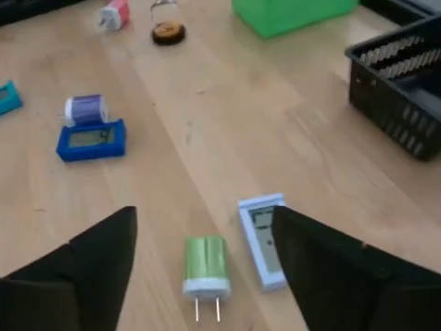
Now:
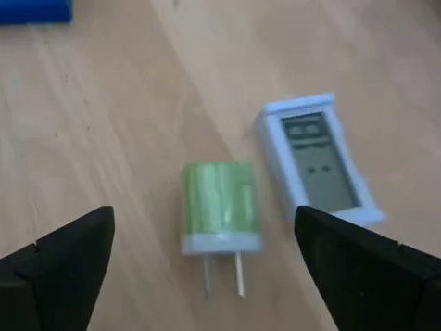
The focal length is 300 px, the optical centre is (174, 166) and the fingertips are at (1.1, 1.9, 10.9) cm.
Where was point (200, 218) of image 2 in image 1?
[192, 269]
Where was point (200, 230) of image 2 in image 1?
[191, 276]
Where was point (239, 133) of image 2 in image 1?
[227, 221]
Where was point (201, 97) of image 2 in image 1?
[202, 198]
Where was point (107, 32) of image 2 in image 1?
[146, 161]
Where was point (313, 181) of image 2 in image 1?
[270, 250]
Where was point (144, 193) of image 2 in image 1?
[162, 255]
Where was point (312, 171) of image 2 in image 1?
[270, 243]
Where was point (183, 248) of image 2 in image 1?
[183, 291]
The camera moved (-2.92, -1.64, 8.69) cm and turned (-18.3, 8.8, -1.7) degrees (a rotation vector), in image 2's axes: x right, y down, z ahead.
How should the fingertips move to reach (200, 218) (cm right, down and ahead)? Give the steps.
In image 1: (192, 269)
Lens distortion: small
Corrected for the turn = (192, 269) rotated by (18.3, -8.8, 1.7) degrees = (144, 169)
Disparity in x = 144 - 200 = -56 px
Pixels from centre = 144 - 174 = -30 px
Depth = (focal length * move right - pixels from centre * move ahead) / disparity = (300 * (-2.92) - (-30) * 8.69) / (-56) = (-876 - (-260.7)) / (-56) = -615.3 / (-56) = 11.0 cm
Right of the camera = (x - centre x) * depth / focal length = (200 - 174) * 11.0 / 300 = 1.0 cm
Down from the camera = (y - centre y) * depth / focal length = (218 - 166) * 11.0 / 300 = 1.9 cm
From the fingertips = (right, down, depth) - fingertips = (1.0, 1.9, 11.0) - (1.1, 1.9, 10.9) = (-0.1, 0.0, 0.1) cm
Would closing now pinch that exact spot? yes
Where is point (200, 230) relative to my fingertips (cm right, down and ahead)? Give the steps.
In image 1: (191, 276)
Lens distortion: small
Corrected for the turn = (191, 276) rotated by (18.3, -8.8, 1.7) degrees = (143, 175)
Disparity in x = 143 - 200 = -57 px
Pixels from centre = 143 - 174 = -31 px
Depth = (focal length * move right - pixels from centre * move ahead) / disparity = (300 * (-2.92) - (-31) * 8.69) / (-57) = (-876 - (-269.39)) / (-57) = -606.61 / (-57) = 10.6 cm
Right of the camera = (x - centre x) * depth / focal length = (200 - 174) * 10.6 / 300 = 0.9 cm
Down from the camera = (y - centre y) * depth / focal length = (230 - 166) * 10.6 / 300 = 2.3 cm
From the fingertips = (right, down, depth) - fingertips = (0.9, 2.3, 10.6) - (1.1, 1.9, 10.9) = (-0.2, 0.4, -0.3) cm
Would closing now pinch that exact spot? yes
